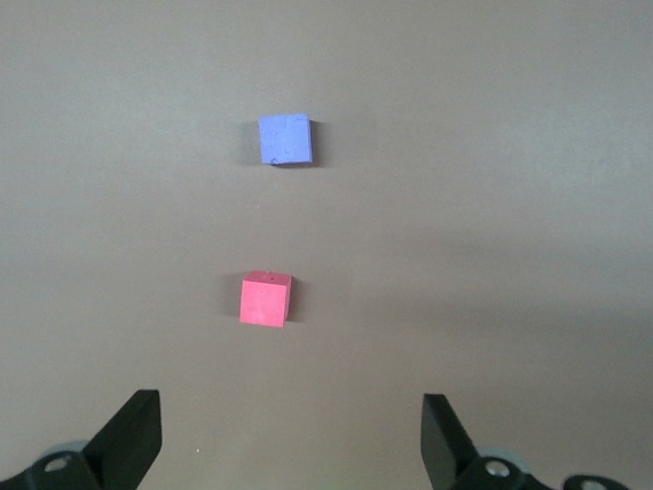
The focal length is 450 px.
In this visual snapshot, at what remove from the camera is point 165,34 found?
59.9cm

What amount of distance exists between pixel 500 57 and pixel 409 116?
0.459ft

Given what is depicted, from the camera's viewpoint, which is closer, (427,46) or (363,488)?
(427,46)

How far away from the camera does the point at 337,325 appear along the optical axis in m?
0.66

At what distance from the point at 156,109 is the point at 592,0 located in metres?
0.60

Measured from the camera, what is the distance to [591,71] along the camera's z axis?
23.40 inches

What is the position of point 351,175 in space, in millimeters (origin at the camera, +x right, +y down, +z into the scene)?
(34, -96, 622)

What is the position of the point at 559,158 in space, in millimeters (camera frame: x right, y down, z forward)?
(320, -119, 612)

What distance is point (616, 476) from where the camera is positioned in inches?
26.71

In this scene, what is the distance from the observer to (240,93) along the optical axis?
23.98 inches

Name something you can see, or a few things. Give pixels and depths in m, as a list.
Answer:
- purple-blue cube (286, 141): 0.563 m
- pinkish-red cube (265, 299): 0.594 m

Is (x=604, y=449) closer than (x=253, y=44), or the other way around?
(x=253, y=44)

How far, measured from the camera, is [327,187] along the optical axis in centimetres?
62.5

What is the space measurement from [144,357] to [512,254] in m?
0.57

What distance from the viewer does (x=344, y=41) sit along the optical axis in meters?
0.60

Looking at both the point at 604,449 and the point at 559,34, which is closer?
the point at 559,34

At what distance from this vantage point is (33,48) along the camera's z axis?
1.987 feet

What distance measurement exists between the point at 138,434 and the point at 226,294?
1.730 feet
